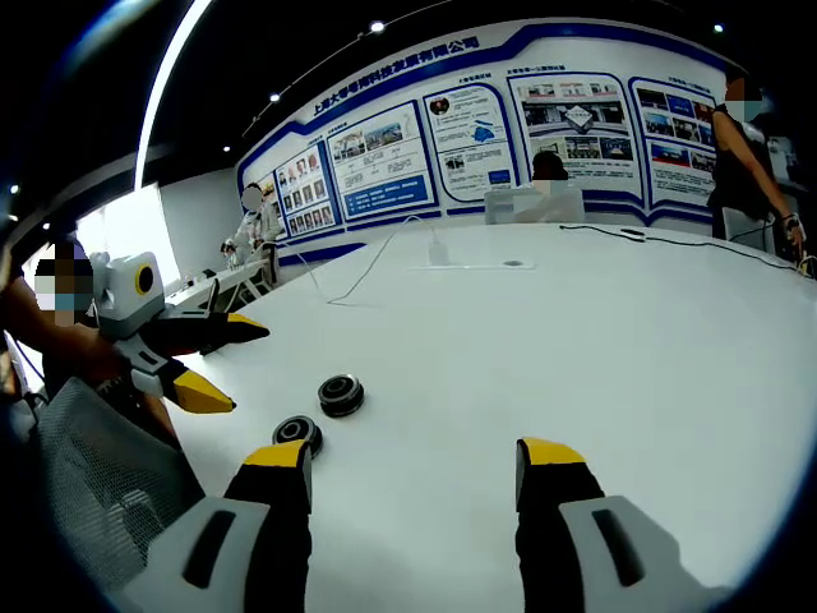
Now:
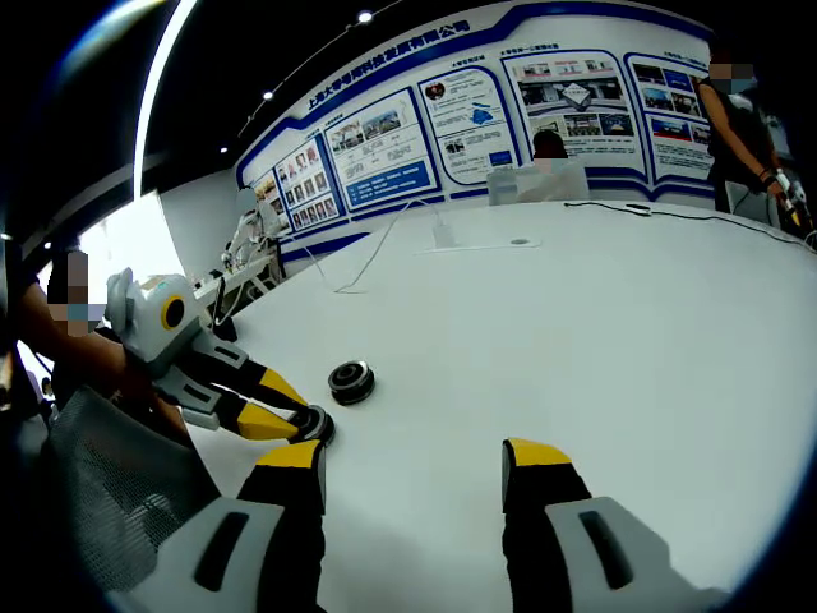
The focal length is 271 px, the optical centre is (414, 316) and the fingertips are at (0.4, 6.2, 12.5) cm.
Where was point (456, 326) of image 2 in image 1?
[447, 345]
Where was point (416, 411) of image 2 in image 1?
[406, 428]
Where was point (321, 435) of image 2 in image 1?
[308, 442]
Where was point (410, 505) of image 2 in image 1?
[402, 521]
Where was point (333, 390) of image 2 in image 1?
[323, 402]
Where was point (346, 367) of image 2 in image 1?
[336, 380]
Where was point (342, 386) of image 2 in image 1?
[332, 399]
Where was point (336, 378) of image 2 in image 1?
[326, 391]
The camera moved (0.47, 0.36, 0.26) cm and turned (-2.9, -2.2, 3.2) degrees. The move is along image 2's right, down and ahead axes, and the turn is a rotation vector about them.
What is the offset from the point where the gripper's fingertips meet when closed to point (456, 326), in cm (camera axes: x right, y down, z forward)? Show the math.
In image 1: (447, 345)
Lens distortion: small
Without the rotation = (447, 345) rotated by (2.9, 2.2, -3.2) degrees = (459, 329)
Shift in x = 459 - 456 = 3 px, too small to triangulate
Depth ≈ 30.3 cm
Right of the camera = (x - centre x) · depth / focal length = (456 - 414) · 30.3 / 271 = 4.7 cm
Down from the camera = (y - centre y) · depth / focal length = (326 - 316) · 30.3 / 271 = 1.1 cm
From the fingertips = (right, down, depth) - fingertips = (4.7, 1.1, 30.3) - (0.4, 6.2, 12.5) = (4.3, -5.1, 17.8) cm
Between the fingers? no
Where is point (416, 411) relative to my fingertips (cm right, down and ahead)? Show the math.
In image 1: (406, 428)
Lens distortion: small
Without the rotation = (406, 428) rotated by (2.9, 2.2, -3.2) degrees = (422, 412)
Shift in x = 422 - 416 = 6 px, too small to triangulate
Depth ≈ 20.6 cm
Right of the camera ≈ 0.2 cm
Down from the camera ≈ 7.6 cm
From the fingertips = (right, down, depth) - fingertips = (0.2, 7.6, 20.6) - (0.4, 6.2, 12.5) = (-0.2, 1.4, 8.1) cm
Between the fingers? no
